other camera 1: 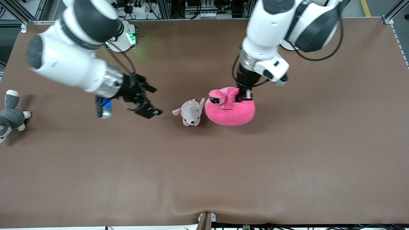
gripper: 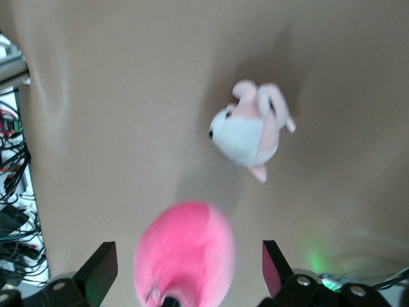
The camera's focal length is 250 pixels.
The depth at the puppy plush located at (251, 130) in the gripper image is 38 centimeters.
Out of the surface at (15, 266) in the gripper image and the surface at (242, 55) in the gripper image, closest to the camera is the surface at (242, 55) in the gripper image.
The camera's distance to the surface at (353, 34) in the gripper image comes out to 42 centimeters.
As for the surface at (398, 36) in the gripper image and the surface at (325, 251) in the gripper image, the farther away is the surface at (325, 251) in the gripper image.
